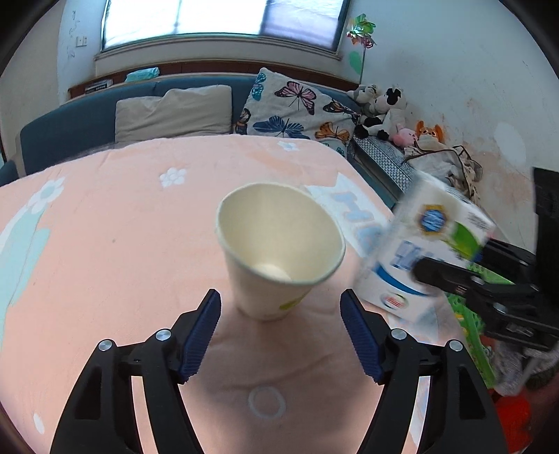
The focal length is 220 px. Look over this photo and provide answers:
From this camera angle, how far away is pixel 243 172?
292 millimetres

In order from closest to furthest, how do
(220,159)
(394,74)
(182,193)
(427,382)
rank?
(427,382) < (182,193) < (220,159) < (394,74)

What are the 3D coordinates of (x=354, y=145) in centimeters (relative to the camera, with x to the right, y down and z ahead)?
(44.0, -54.1, 112.7)

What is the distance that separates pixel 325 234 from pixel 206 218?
0.465 feet

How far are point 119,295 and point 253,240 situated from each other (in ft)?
0.42

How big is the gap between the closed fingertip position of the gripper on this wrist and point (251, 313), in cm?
3.6

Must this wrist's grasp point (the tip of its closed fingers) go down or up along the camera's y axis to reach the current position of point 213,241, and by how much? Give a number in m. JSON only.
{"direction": "up", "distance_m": 0.031}

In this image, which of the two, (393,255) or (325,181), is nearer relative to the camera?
(393,255)

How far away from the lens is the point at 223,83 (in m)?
0.82

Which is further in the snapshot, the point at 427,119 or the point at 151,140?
the point at 427,119

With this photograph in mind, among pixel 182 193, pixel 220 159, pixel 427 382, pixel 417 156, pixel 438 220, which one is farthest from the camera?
pixel 417 156

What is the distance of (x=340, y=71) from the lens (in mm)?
1379

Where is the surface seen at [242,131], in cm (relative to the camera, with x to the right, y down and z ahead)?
(-16.5, -48.7, 89.5)

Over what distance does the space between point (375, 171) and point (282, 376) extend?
1.10m

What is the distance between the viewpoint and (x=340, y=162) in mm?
372

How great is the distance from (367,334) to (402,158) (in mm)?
1038

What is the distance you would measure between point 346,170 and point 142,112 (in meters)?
0.93

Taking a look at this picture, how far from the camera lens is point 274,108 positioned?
0.86 metres

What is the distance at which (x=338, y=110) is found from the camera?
955mm

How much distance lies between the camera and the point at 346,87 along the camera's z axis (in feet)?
3.93

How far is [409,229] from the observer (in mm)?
123

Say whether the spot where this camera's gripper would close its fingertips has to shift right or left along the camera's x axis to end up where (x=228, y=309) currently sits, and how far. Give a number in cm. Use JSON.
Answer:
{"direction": "left", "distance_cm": 4.0}

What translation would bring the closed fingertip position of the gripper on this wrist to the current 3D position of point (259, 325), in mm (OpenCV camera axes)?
(-15, 33, 27)

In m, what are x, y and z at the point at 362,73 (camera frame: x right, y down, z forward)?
(0.586, -1.161, 1.100)

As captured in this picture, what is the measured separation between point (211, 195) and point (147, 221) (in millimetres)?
83

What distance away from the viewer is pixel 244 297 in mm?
131

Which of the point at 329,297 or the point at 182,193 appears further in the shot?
the point at 182,193
